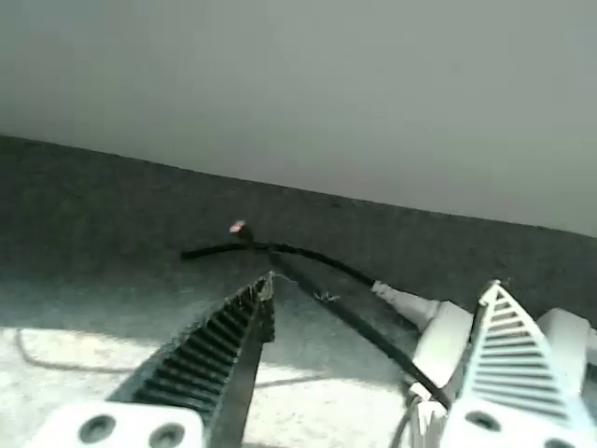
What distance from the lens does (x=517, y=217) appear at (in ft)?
1.049

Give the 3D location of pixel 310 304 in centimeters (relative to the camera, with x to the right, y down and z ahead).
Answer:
(0.7, 5.1, 27.4)

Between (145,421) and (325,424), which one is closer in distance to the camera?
(145,421)

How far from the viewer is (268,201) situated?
1.049 feet

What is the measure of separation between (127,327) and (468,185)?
0.251m

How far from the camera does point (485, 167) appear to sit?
0.973ft

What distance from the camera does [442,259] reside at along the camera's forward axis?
30.1 centimetres

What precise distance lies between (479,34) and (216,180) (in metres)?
0.202

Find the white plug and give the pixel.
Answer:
[439,338]

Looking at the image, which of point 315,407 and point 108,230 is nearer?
point 315,407

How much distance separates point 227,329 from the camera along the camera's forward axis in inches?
4.10

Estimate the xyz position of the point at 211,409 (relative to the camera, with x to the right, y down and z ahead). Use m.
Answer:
(-0.017, 0.036, 0.083)

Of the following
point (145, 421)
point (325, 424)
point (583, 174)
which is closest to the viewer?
point (145, 421)

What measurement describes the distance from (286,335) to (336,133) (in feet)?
0.453

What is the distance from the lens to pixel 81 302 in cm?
26.5

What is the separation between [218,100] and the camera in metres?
0.277

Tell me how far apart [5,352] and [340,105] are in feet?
0.821

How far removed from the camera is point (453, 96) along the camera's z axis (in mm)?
254
